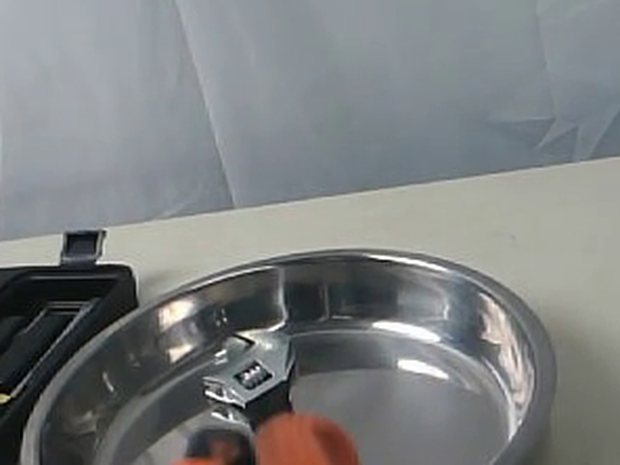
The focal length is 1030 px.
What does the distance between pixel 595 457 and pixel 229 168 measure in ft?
1.375

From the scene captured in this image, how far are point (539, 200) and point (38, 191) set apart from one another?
1.308ft

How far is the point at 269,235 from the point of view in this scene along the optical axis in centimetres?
69.3

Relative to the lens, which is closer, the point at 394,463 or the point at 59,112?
the point at 394,463

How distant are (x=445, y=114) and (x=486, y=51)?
5.4cm

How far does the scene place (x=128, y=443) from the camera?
0.510m

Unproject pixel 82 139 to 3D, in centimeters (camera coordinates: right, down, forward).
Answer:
(-17.7, -7.3, 79.5)

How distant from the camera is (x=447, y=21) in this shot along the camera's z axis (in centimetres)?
72.0

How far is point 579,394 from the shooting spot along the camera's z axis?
0.477 meters

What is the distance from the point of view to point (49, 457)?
0.461 m

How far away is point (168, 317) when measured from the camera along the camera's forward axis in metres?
0.550

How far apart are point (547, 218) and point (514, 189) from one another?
0.048 m

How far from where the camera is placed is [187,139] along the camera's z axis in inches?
30.83

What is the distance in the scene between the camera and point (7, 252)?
77.3cm

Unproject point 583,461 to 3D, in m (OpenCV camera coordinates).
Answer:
(0.113, 0.095, 0.439)

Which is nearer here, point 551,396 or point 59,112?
point 551,396

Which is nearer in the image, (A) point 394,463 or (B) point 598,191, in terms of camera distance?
(A) point 394,463

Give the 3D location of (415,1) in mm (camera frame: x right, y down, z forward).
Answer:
(73, -160, 716)

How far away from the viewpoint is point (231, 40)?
2.437 feet

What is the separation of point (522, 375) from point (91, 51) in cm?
44.6

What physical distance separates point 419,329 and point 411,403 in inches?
1.99
